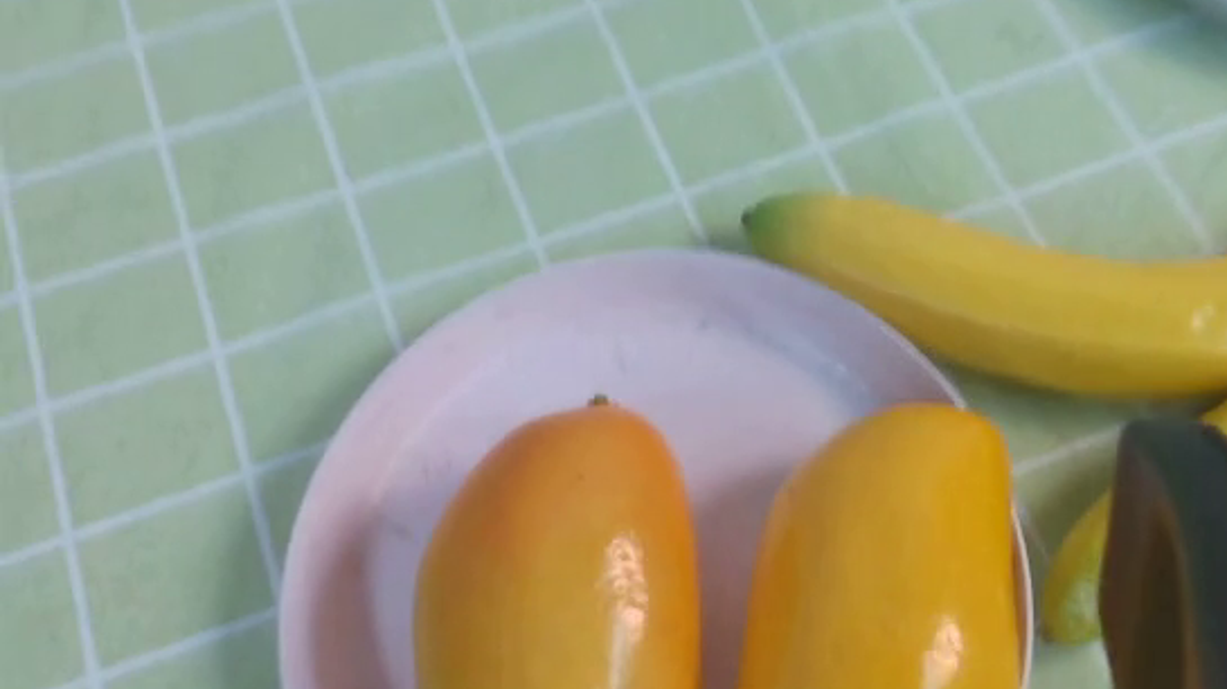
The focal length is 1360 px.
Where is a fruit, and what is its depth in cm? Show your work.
Pixel: (557, 600)
Edges: (419, 578), (696, 578)
Size in the image = 696 - 419 = 277 px
Physical size: about 6.4 cm
Distance = focal length * physical size / size in the image = 1360 * 6.4 / 277 = 31.4 cm
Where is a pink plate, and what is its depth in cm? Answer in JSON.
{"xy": [728, 347], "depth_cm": 39.5}
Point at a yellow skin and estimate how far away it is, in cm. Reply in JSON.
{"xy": [1084, 325], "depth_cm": 36.5}
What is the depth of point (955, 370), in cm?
39.5
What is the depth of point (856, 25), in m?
0.457
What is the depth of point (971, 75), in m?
0.448
